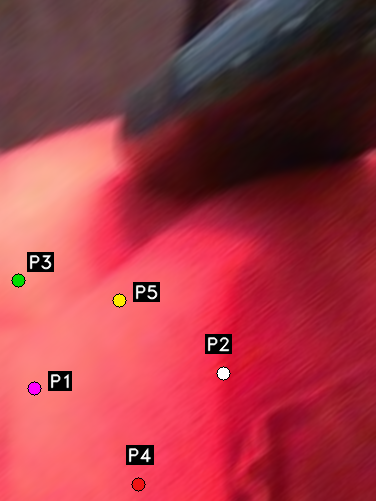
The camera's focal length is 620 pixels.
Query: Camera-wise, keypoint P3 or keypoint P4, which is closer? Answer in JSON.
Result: {"estimate": "keypoint P4"}
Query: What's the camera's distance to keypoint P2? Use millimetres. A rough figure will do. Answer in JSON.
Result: {"estimate_mm": 65}
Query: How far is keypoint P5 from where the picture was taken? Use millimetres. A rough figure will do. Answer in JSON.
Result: {"estimate_mm": 69}
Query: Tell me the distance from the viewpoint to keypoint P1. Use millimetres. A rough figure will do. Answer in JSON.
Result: {"estimate_mm": 64}
